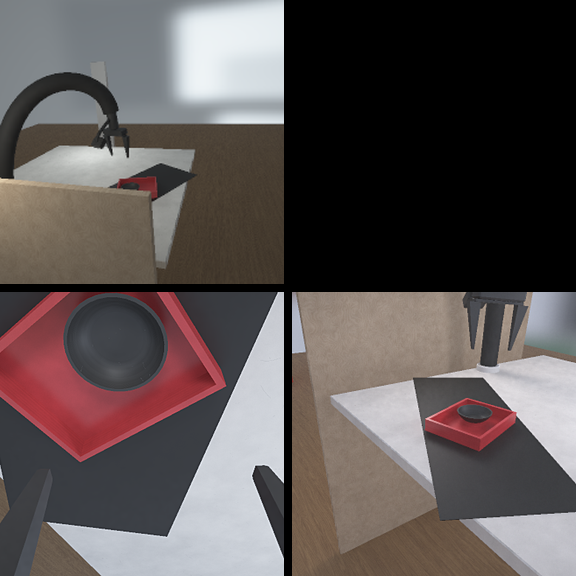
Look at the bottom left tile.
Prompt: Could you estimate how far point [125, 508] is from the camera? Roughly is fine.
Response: Approx. 45 centimetres.

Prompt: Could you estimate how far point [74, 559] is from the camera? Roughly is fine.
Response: Approx. 231 centimetres.

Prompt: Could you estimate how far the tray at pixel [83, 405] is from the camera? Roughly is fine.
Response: Approx. 32 centimetres.

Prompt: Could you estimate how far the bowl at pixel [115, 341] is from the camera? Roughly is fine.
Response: Approx. 27 centimetres.

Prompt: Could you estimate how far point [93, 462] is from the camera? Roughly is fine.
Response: Approx. 38 centimetres.

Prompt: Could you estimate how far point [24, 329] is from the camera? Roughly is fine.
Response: Approx. 24 centimetres.

